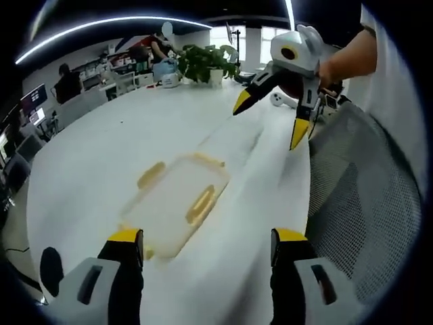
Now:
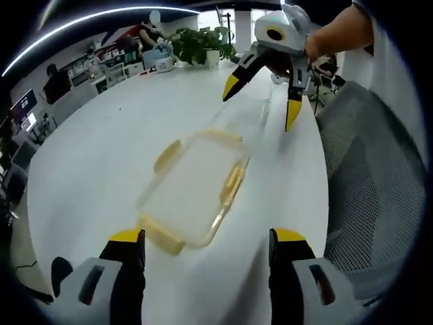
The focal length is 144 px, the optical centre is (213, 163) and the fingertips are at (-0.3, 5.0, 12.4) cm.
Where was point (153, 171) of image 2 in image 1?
[137, 186]
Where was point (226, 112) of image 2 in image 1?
[217, 134]
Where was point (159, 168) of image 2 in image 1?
[143, 184]
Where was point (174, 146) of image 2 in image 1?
[157, 167]
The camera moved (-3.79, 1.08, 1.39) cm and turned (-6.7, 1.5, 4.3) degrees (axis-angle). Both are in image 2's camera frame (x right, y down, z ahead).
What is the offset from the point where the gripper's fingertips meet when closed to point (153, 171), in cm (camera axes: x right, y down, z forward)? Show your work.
In image 1: (137, 186)
Lens distortion: too large to triangulate
Depth ≈ 21.0 cm
Right of the camera ≈ -9.4 cm
Down from the camera ≈ 1.2 cm
From the fingertips = (right, down, depth) − fingertips = (-9.4, 1.2, 21.0) − (-0.3, 5.0, 12.4) = (-9.1, -3.8, 8.6) cm
Between the fingers? no
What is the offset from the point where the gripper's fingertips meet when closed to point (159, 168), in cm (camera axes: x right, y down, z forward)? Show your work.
In image 1: (143, 184)
Lens distortion: too large to triangulate
Depth ≈ 19.0 cm
Right of the camera ≈ -7.6 cm
Down from the camera ≈ 0.6 cm
From the fingertips = (right, down, depth) − fingertips = (-7.6, 0.6, 19.0) − (-0.3, 5.0, 12.4) = (-7.3, -4.4, 6.6) cm
Between the fingers? no
